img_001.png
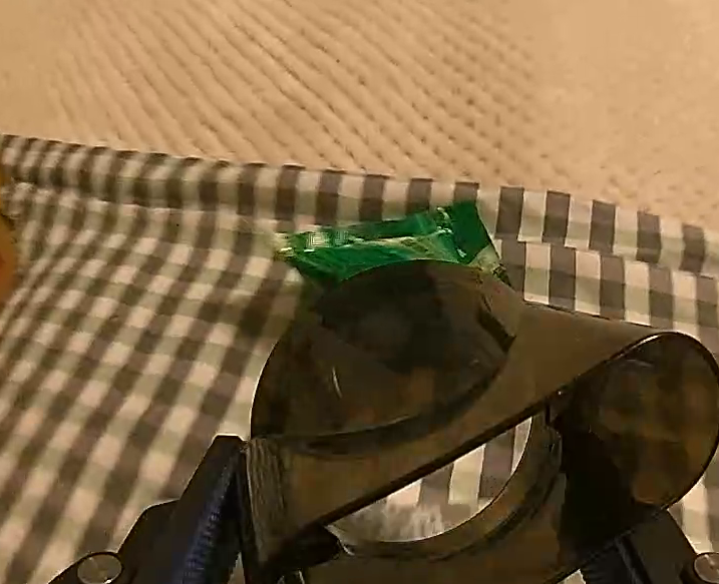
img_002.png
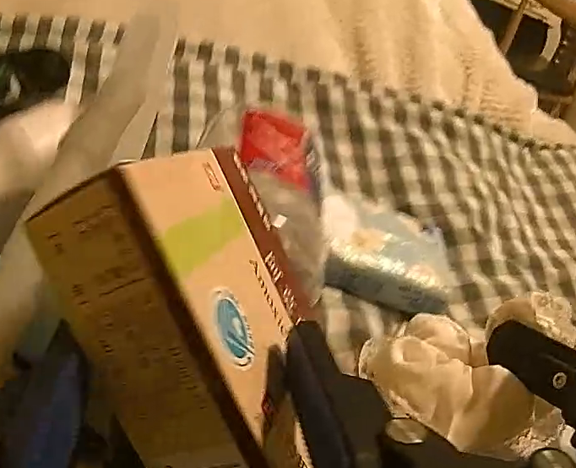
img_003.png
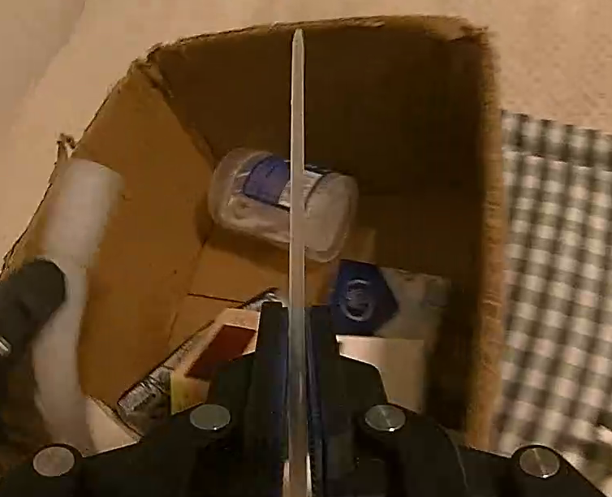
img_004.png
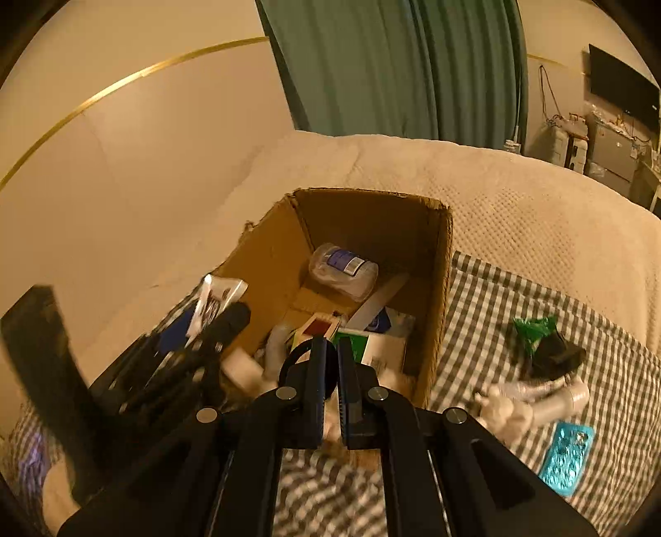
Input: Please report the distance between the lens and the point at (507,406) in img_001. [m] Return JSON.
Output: {"value_m": 0.086}
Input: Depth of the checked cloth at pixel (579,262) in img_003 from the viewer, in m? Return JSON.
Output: {"value_m": 0.283}
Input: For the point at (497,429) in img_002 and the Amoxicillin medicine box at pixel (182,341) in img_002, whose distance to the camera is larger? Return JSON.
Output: {"value": "point at (497,429) in img_002"}
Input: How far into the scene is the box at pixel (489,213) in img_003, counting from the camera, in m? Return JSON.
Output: {"value_m": 0.171}
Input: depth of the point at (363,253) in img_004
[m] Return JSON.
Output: {"value_m": 0.374}
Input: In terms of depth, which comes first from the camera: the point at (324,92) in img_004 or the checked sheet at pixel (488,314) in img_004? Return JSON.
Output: {"value": "checked sheet at pixel (488,314) in img_004"}
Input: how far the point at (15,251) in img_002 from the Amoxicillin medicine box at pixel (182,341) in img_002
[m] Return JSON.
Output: {"value_m": 0.093}
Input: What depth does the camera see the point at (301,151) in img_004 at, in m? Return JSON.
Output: {"value_m": 0.713}
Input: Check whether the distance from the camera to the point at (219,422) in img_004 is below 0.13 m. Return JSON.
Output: {"value": true}
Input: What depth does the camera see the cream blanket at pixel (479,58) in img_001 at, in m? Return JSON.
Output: {"value_m": 0.281}
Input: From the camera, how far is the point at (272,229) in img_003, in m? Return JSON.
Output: {"value_m": 0.321}
